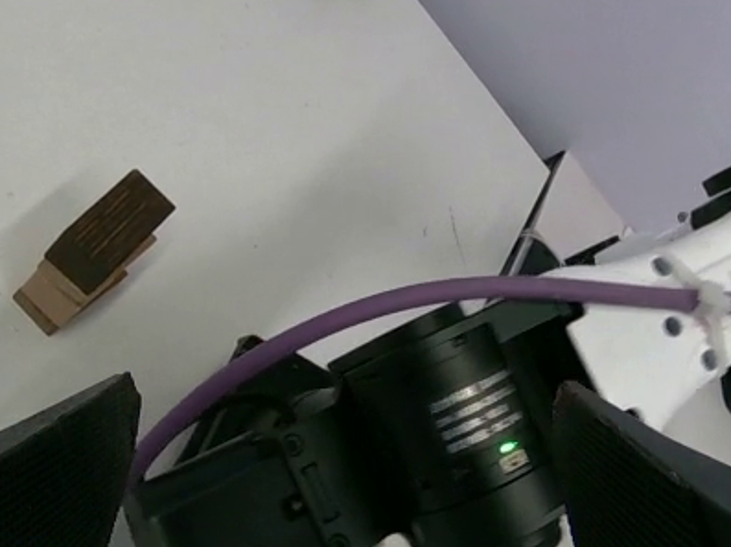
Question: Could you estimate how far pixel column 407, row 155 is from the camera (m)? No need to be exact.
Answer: around 0.70 meters

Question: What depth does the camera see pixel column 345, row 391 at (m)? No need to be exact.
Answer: around 0.25 meters

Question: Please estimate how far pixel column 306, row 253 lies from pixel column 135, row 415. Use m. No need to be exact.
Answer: around 0.42 meters

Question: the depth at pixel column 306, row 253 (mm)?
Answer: around 563 millimeters

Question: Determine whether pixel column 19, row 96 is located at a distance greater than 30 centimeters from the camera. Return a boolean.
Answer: true

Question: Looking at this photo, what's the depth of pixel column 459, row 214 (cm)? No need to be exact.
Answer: around 72 centimeters

